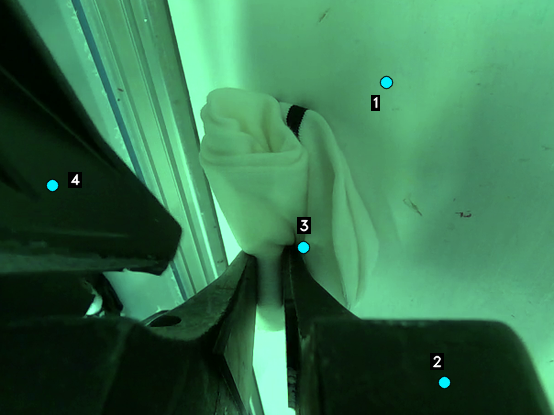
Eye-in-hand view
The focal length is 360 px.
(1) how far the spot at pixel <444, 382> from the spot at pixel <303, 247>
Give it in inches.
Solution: 4.1
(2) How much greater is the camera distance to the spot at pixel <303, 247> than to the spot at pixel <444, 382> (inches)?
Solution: 4.1
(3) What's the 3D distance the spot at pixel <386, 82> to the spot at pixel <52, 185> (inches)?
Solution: 3.1
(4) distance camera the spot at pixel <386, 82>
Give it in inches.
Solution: 3.6
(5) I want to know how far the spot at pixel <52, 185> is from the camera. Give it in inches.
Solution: 2.4
